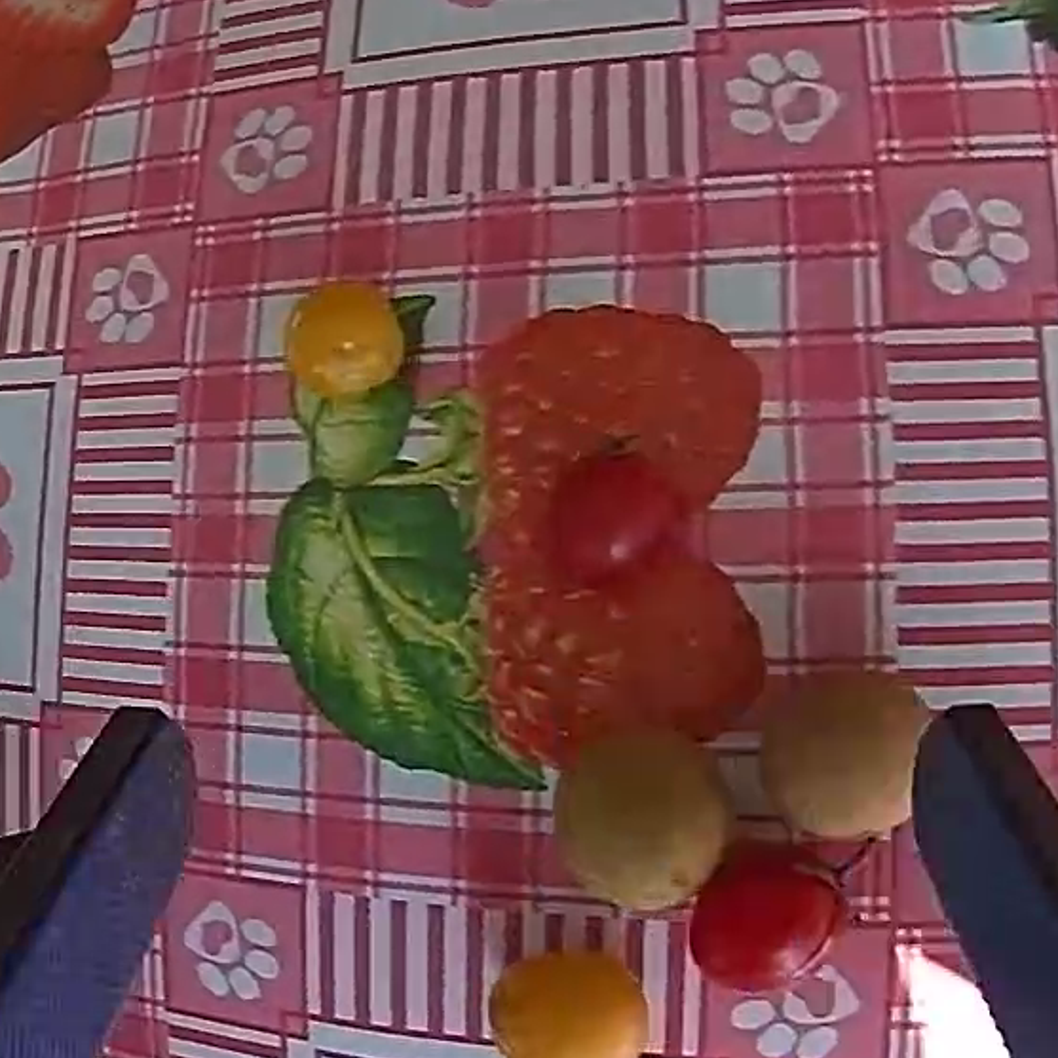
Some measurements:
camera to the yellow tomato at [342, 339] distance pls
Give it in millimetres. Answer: 196 mm
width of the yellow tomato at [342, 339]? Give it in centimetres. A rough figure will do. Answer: 2 cm
